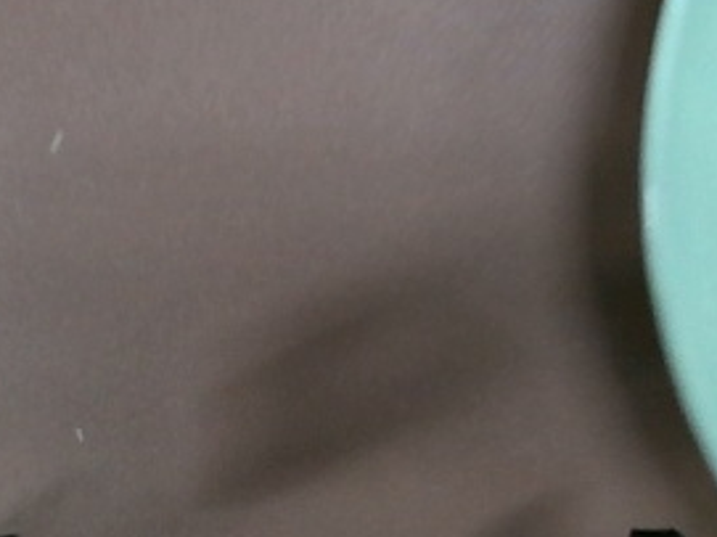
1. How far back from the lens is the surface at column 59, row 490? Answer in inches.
7.4 in
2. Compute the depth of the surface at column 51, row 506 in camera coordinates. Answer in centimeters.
19.0 cm
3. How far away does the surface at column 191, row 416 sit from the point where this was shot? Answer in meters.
0.185 m
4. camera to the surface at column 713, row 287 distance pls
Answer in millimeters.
161 mm
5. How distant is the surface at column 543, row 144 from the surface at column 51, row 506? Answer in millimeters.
109 mm
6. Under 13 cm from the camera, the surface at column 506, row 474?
No
